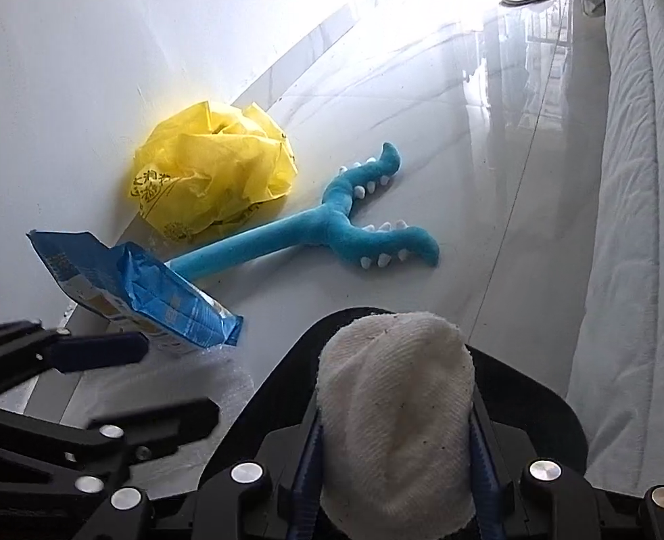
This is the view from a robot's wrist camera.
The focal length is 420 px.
Which is farther from the spot the photo was taken from, the white cloth wad at (397, 425) or the spot at (599, 496)? Answer in a sentence. It's the white cloth wad at (397, 425).
how far between the white cloth wad at (397, 425) and the spot at (354, 124)
In mm, please. Tell me briefly. Just about 911 millimeters.
Which is closer to the camera if you compare the spot at (575, 490) and the spot at (94, 214)? Tell me briefly. the spot at (575, 490)
For this image, determine the depth of the spot at (170, 485). In mm, please. Tell me briefly. Around 568 millimeters.
Camera distance of the spot at (459, 133)? In mm, please. Answer in a sentence. That's 804 millimeters.
